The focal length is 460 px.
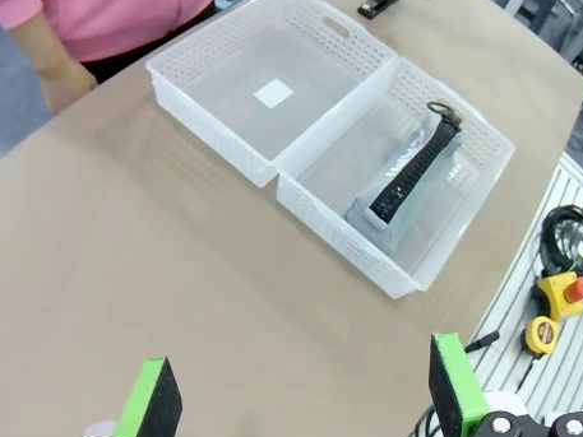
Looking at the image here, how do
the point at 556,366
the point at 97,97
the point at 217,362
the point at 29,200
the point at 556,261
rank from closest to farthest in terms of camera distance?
1. the point at 217,362
2. the point at 29,200
3. the point at 97,97
4. the point at 556,366
5. the point at 556,261

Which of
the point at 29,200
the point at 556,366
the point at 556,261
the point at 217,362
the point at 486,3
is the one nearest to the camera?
the point at 217,362

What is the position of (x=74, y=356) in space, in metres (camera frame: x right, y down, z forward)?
(-0.230, 0.147, 0.442)

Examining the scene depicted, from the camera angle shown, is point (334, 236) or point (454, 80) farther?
point (454, 80)

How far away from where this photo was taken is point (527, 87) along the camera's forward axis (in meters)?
0.806

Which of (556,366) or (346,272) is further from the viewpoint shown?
(556,366)

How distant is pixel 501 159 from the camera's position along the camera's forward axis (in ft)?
1.969

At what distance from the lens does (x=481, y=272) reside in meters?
0.593

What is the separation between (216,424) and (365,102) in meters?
0.459

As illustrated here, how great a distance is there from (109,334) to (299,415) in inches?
8.76

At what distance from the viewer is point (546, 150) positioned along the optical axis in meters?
0.735

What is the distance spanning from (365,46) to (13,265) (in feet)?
1.862

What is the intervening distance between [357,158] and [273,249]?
183 millimetres

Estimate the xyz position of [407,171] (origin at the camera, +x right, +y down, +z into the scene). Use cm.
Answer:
(13.3, -5.4, 51.6)

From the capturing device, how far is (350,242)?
519 mm

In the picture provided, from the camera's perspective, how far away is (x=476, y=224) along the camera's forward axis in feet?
2.057

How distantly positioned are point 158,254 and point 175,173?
0.109 meters

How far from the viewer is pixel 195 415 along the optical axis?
0.443 m

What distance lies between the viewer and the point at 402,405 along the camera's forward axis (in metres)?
0.491

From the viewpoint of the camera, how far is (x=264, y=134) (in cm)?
61.6

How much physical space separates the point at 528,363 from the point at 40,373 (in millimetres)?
729

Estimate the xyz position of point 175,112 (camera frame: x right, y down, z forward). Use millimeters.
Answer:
(-151, -139, 583)

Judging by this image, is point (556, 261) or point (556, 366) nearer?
point (556, 366)
